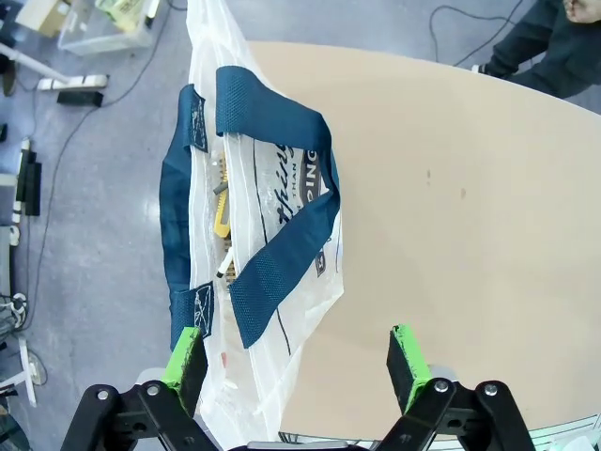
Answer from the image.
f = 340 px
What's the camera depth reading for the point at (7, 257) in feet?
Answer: roughly 4.3 feet
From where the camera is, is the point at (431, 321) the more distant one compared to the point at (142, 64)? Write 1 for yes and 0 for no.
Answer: 0
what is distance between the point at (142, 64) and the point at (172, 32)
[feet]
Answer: roughly 0.7 feet
